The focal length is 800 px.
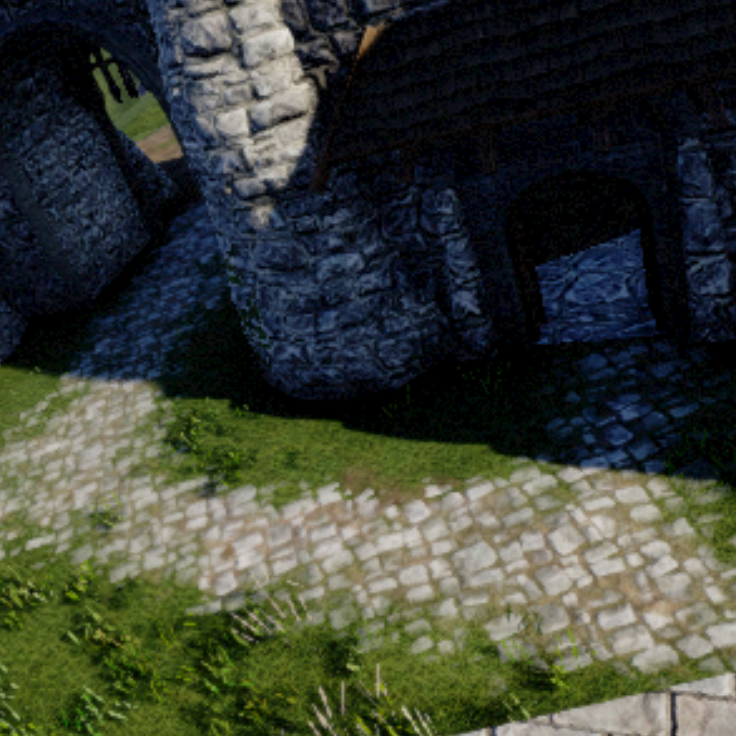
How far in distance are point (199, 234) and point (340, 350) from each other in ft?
34.4

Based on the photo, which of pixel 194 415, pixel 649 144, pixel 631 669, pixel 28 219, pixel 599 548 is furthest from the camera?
pixel 28 219

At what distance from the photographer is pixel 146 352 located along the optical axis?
17.0 meters

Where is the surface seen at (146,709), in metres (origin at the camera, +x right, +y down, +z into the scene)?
(-2.71, 4.16, 9.38)

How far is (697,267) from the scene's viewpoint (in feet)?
37.7

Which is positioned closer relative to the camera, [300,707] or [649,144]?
[300,707]

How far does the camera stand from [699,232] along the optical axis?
11.2 metres

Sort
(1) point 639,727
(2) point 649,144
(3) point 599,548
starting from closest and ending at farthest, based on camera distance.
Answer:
(1) point 639,727, (3) point 599,548, (2) point 649,144

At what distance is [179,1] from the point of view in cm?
1079

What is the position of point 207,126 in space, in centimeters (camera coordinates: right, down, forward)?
(-239, -349, 1155)

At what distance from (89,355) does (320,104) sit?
9.15m

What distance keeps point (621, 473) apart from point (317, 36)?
22.9 ft

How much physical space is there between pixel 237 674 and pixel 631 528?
4.93m

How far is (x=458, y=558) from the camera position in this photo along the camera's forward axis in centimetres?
1004

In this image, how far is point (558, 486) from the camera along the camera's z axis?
10.5m

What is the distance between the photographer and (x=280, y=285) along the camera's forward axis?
1276 cm

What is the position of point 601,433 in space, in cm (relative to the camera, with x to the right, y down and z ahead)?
(299, 88, 1108)

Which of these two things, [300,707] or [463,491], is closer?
[300,707]

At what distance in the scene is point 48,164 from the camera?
19.2m

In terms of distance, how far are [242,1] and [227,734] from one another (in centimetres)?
921

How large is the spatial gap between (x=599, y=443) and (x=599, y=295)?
3.69m

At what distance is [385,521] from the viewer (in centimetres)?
1086

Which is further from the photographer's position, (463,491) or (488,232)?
(488,232)
